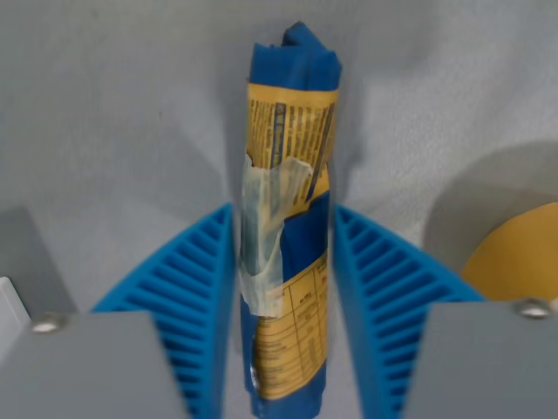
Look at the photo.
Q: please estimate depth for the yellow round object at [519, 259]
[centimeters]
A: 19.2 cm
